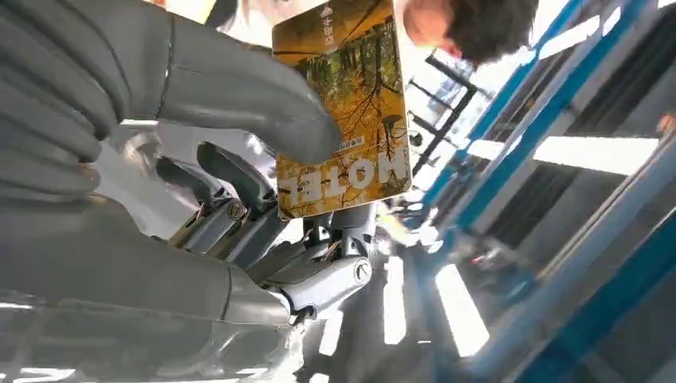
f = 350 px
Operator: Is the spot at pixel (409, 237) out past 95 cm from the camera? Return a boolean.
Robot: true
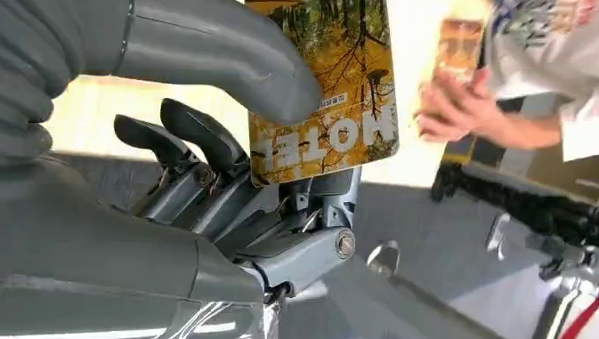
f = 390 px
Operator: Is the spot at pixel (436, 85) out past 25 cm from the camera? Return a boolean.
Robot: true
